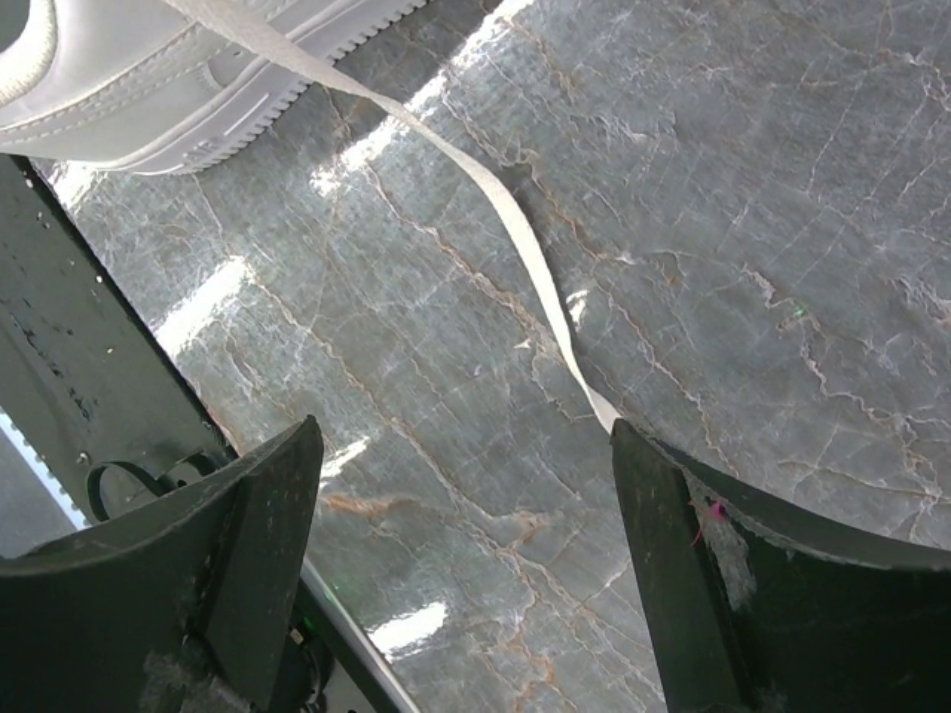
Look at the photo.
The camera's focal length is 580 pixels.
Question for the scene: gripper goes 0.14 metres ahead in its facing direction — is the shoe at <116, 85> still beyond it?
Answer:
No.
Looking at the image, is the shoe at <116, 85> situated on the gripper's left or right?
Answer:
Left.
